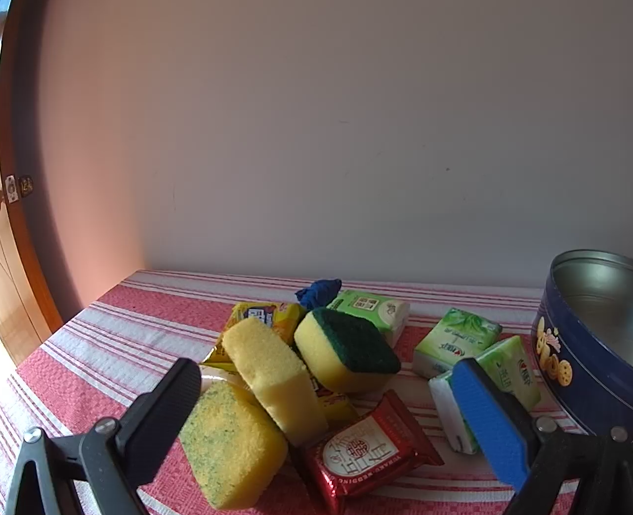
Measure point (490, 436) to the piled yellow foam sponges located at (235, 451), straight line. It's about 12.1 cm.
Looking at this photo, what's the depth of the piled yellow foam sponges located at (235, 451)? The piled yellow foam sponges located at (235, 451) sits about 12.9 cm away.
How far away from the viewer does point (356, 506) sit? Depth: 12.4 cm.
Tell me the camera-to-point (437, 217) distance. Around 32.7 cm.
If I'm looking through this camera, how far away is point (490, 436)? 6.7 cm.
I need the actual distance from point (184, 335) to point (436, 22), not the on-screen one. About 43.1 cm apart.
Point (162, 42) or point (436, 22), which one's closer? The closer one is point (436, 22).
